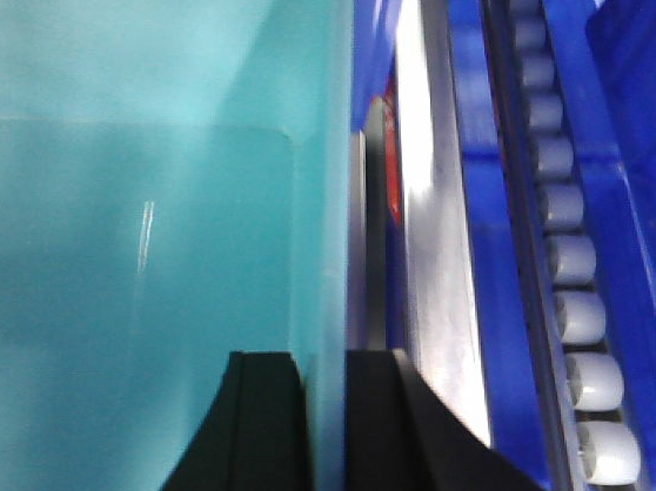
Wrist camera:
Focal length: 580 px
Prompt: Find the distance between point 573,290 and the camera. Round it. Reply in plain English.
Response: About 34 centimeters.

Prompt: need distance point 46,169 to the bin @ 114,268
Round it. Reply in plain English.
Response: Around 5 centimeters.

Prompt: Can you tell if point 422,189 is closer to the camera than the bin @ 114,268?
Response: No

Prompt: Along the viewing direction, how far away is point 609,462? Round it. Reply in plain English.
Response: It's 29 centimeters away.

Prompt: distance camera point 318,31
Round it. Reply in plain English.
Response: It's about 20 centimeters away.

Prompt: distance from camera to point 307,356? Round it. Reply in plain English.
Response: Estimated at 11 centimeters.

Prompt: Tell me the distance between the camera and point 200,102. Round it. Reply in plain English.
Response: That's 25 centimeters.

Prompt: Checking: how far is point 46,169 from my camera right now? Round it. Reply in plain English.
Response: 23 centimeters from the camera.

